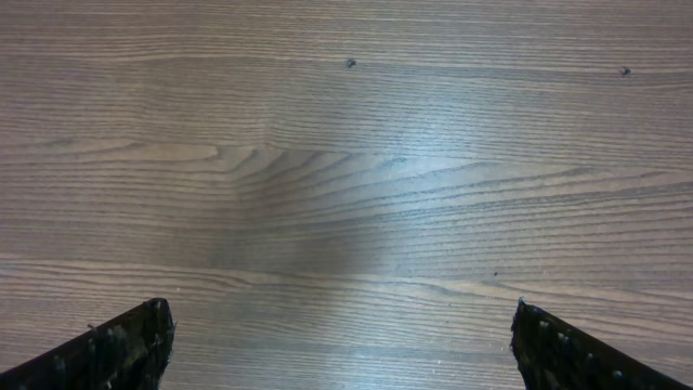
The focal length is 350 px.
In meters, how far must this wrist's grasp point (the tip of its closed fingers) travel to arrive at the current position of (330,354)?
0.290

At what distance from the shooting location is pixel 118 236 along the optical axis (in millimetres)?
354

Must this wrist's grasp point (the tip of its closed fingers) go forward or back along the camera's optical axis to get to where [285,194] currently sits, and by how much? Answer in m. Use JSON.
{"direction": "forward", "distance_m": 0.256}

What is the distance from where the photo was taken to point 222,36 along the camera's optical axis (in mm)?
349

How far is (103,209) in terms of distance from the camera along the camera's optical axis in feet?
1.159

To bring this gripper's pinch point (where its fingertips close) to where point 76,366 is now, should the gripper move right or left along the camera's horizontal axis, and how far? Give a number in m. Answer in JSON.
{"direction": "left", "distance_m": 0.048}

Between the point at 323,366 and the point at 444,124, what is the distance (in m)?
0.273

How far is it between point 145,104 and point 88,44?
0.274 feet

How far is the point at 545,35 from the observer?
1.133 ft

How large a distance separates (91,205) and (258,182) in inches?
6.77

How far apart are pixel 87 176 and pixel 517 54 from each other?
1.470ft

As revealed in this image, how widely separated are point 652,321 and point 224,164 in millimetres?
459

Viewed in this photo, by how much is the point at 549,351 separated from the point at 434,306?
0.944ft

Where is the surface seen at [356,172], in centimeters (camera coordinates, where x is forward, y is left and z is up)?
(35.0, -0.9, 2.2)

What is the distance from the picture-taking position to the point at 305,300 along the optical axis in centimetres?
35.4

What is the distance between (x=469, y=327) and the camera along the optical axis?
1.159 feet

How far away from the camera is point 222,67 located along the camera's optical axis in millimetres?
349

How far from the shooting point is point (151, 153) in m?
0.352

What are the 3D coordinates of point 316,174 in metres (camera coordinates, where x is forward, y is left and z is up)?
(0.351, 0.031, 0.020)

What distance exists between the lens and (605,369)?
63 millimetres

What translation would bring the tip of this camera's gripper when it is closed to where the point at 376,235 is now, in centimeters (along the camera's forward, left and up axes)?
(25.6, -2.9, -0.6)

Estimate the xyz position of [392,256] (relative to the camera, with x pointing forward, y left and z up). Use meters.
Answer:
(0.352, -0.045, -0.061)
